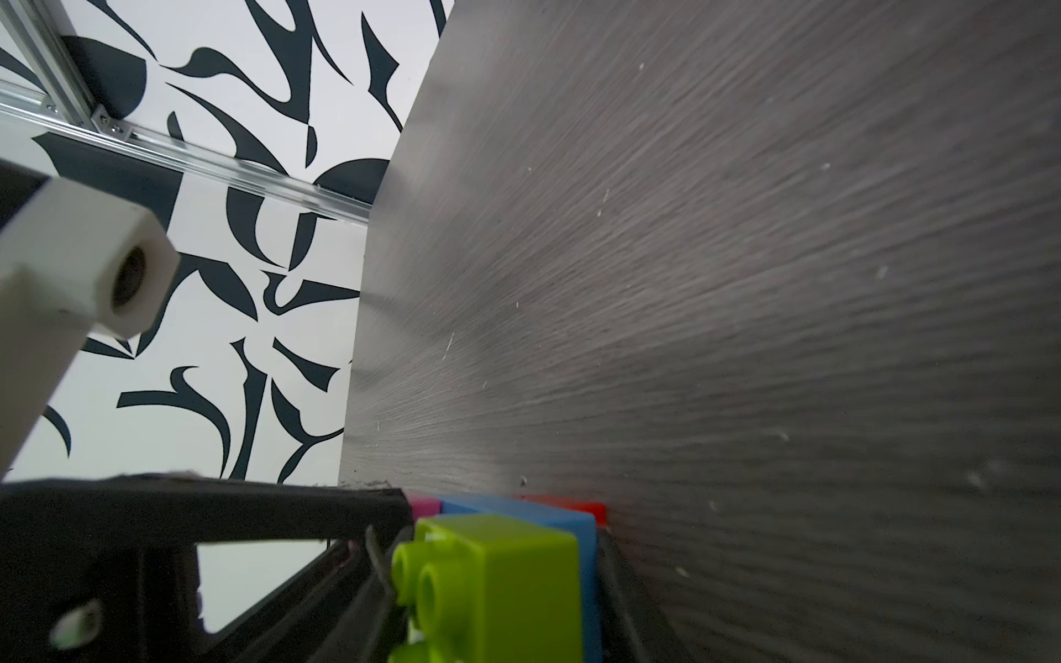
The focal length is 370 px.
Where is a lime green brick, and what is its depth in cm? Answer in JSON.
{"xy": [484, 574], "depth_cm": 6.1}
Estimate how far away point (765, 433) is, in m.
0.07
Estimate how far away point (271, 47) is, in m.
0.47
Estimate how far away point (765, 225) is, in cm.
8.1
